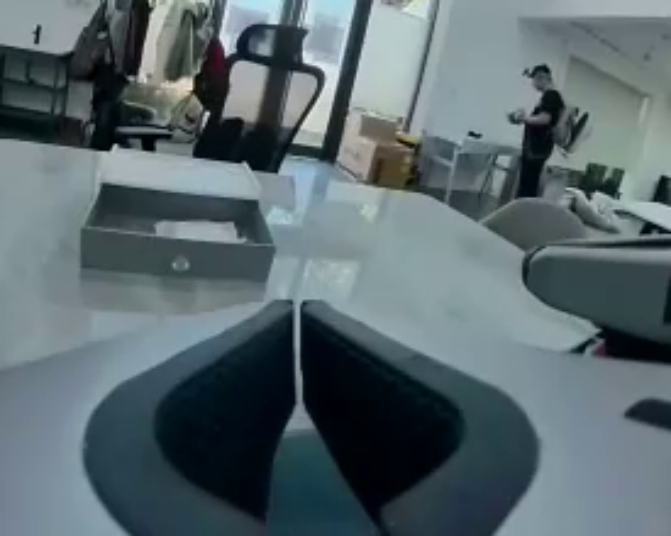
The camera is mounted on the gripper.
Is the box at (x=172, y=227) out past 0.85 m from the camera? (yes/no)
No.
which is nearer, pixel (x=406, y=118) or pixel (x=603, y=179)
Pixel (x=406, y=118).
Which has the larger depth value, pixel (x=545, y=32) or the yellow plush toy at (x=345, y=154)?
No yellow plush toy in this image.
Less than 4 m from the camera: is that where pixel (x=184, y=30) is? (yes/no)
Yes.
